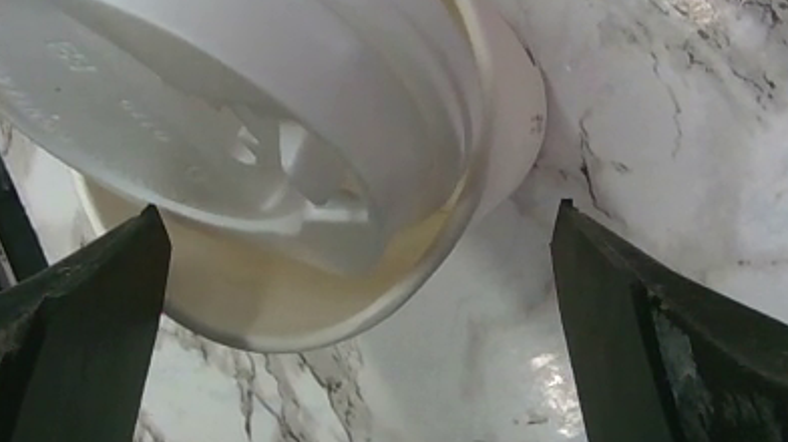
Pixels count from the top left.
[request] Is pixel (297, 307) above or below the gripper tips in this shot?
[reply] below
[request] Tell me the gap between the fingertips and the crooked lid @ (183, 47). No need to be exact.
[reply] 68mm
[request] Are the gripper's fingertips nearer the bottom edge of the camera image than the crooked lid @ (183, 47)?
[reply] yes
